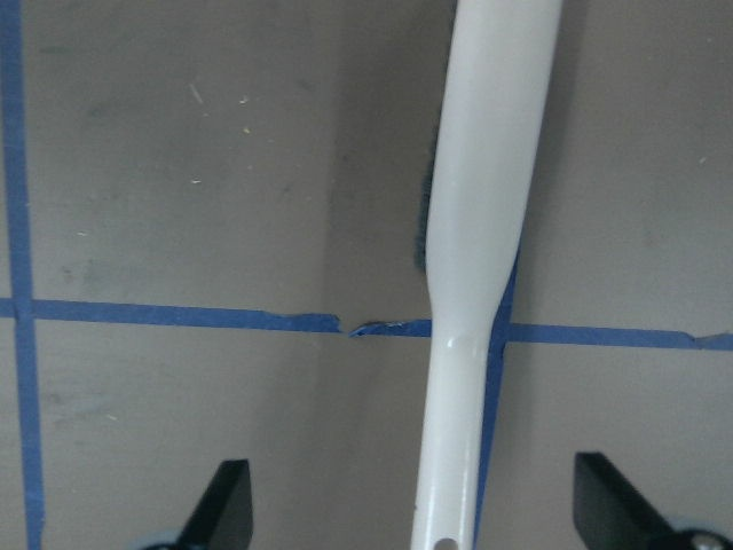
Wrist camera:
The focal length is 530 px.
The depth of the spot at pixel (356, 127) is 250mm.
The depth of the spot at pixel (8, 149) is 242mm.
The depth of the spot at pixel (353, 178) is 255mm.
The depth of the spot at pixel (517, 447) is 293mm.
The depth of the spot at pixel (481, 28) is 202mm.
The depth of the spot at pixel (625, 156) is 262mm.
